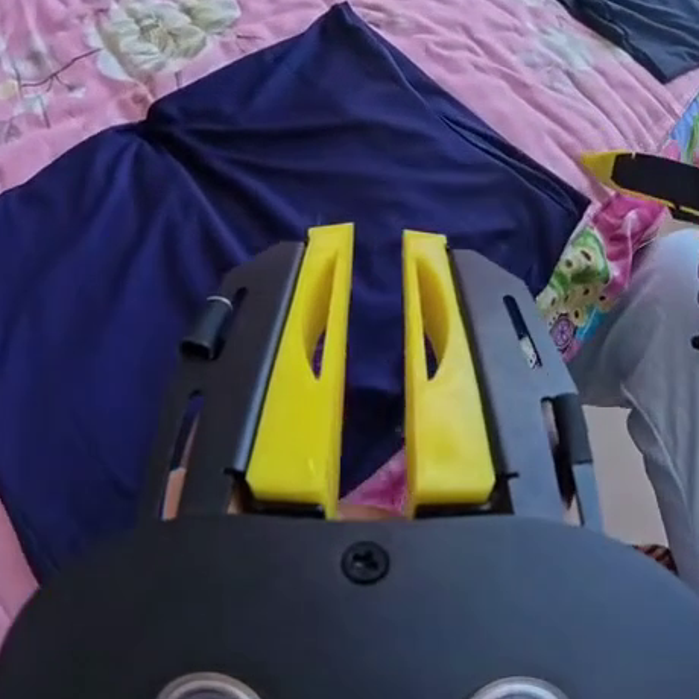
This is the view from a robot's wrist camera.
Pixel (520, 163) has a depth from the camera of 326mm.
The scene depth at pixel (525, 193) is 323mm.
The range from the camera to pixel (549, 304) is 342mm.
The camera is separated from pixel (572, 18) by 434mm.
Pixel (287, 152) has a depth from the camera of 321mm.
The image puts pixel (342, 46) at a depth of 350mm.
